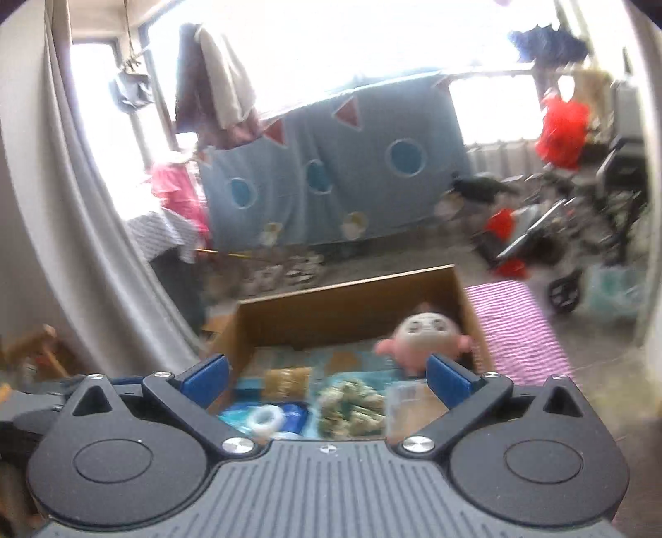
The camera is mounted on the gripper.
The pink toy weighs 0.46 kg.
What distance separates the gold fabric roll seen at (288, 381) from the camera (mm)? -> around 417 millimetres
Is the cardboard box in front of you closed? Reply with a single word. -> No
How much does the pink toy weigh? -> The pink toy weighs 0.46 kg.
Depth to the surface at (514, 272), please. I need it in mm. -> around 1306 millimetres
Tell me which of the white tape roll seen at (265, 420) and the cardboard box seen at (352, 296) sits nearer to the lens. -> the white tape roll
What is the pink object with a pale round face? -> It is a plush toy or doll.
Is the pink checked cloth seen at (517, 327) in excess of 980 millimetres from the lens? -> no
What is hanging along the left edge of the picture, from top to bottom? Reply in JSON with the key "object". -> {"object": "grey curtain"}
